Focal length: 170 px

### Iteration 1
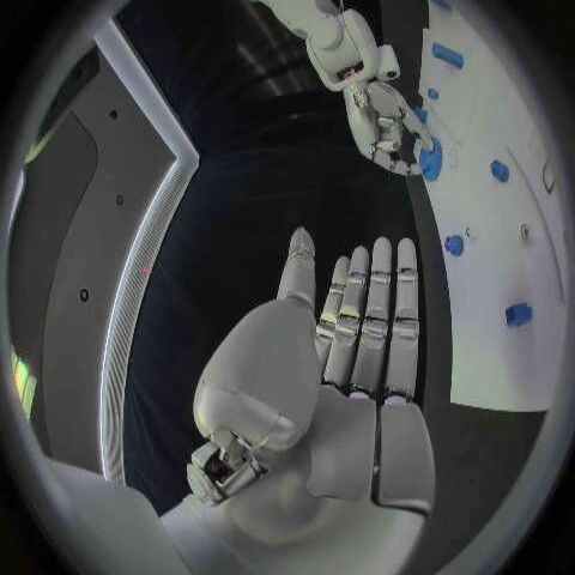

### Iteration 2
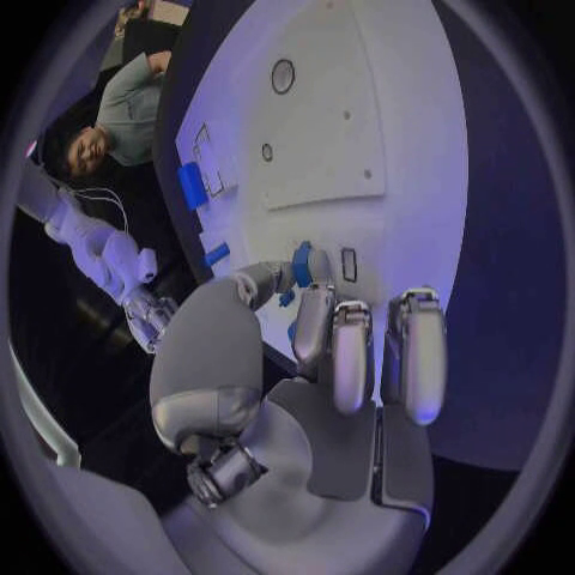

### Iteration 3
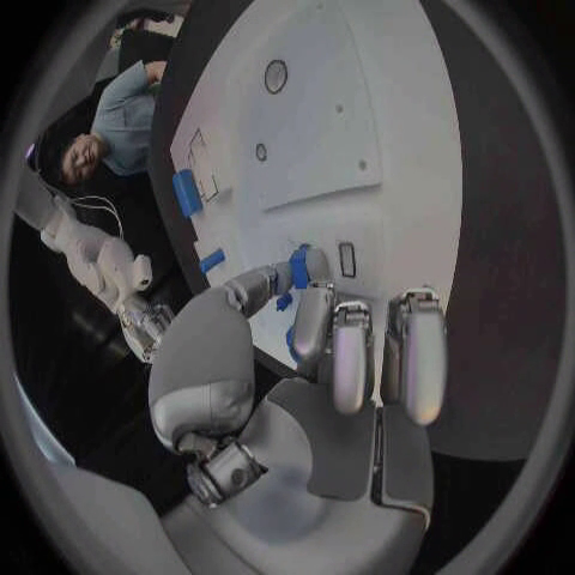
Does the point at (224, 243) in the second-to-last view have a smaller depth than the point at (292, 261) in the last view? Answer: nope
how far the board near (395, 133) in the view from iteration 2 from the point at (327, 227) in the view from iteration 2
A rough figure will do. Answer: 7 centimetres
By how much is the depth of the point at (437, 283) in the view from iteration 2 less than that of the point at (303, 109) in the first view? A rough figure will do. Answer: 85 centimetres
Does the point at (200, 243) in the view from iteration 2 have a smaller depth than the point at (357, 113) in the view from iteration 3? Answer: nope
